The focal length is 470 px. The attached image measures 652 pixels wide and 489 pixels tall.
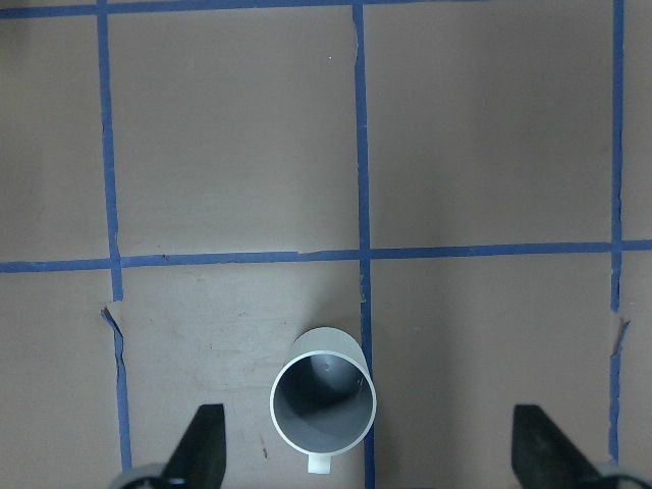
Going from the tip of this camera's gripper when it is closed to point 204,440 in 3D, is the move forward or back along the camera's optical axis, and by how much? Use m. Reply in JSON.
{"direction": "back", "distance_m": 0.037}

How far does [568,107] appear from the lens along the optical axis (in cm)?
44.1

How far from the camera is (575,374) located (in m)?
0.46

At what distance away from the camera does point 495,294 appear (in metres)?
0.45

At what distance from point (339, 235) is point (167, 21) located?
25.8cm

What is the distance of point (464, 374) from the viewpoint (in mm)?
459

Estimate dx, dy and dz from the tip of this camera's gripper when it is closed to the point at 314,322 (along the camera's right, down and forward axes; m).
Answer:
(-0.028, 0.018, 0.298)

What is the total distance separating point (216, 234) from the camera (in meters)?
0.45

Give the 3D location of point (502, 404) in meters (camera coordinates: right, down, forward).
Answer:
(0.168, 0.158, 0.460)

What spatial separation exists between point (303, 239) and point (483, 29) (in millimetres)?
259

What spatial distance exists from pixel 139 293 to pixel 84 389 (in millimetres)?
111

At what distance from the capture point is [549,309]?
17.84 inches

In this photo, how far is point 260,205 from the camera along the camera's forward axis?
451 millimetres

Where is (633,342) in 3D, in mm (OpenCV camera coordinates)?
(293, 96, 454)

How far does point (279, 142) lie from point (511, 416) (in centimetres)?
34.8

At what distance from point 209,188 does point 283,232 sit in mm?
82

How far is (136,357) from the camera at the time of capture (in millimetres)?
461

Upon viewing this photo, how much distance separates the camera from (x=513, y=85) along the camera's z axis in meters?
0.44

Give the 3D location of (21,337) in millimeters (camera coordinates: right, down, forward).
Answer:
(-303, 92, 461)

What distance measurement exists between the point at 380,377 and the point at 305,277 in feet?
0.40

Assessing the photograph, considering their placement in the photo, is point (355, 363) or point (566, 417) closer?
point (355, 363)

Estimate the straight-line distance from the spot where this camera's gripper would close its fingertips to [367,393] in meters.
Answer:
0.25

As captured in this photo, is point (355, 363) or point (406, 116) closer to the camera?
point (355, 363)

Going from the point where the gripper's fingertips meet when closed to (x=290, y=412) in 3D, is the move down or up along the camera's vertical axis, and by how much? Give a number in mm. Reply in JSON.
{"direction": "down", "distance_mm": 89}
